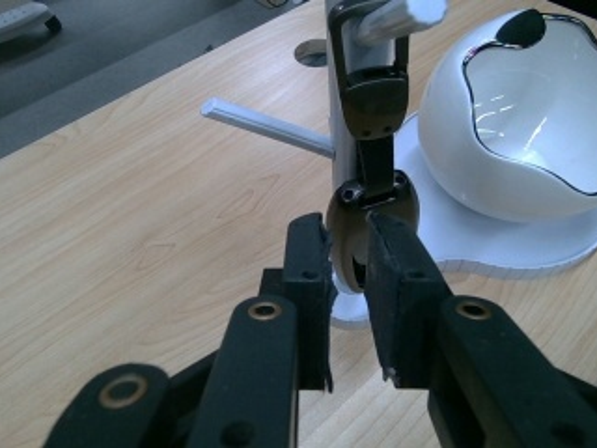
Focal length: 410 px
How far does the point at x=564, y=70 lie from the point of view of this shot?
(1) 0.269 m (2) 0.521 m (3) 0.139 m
(1) 0.269 m
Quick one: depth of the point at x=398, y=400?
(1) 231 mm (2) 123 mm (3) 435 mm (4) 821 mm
(1) 231 mm
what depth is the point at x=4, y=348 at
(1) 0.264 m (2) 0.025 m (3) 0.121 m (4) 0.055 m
(1) 0.264 m
